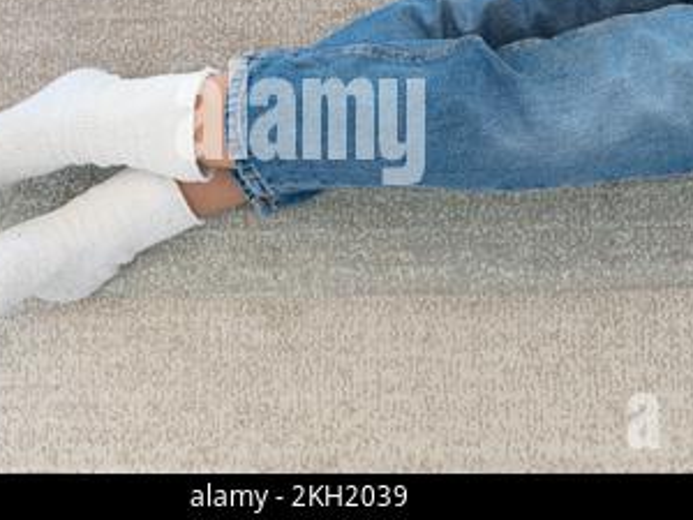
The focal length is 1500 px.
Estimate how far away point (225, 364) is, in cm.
147.7
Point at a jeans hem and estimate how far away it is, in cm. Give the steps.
Pixel: (241, 139)
Opposite edges: (232, 58), (257, 213)
Size in the image = √((257 − 232)² + (213 − 58)²) = 157 px
Physical size ≈ 14.1 cm
Depth = focal length × physical size / size in the image = 1500 × 14.1 / 157 = 134.7 cm
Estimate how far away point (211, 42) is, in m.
1.523
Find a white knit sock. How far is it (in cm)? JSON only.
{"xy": [54, 139], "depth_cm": 137.9}
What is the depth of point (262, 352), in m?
1.477
